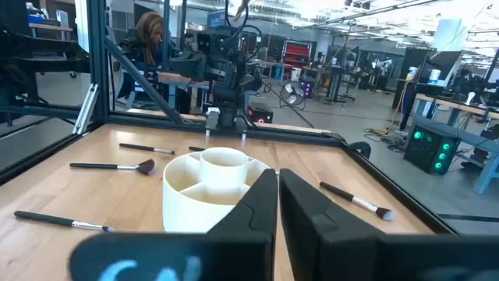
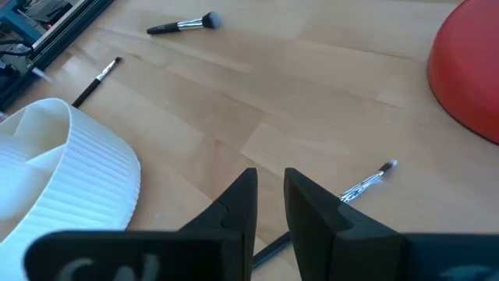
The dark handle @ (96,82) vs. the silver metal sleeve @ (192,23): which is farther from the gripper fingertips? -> the dark handle
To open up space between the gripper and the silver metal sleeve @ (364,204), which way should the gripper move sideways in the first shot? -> left
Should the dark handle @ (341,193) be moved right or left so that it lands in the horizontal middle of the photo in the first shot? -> left
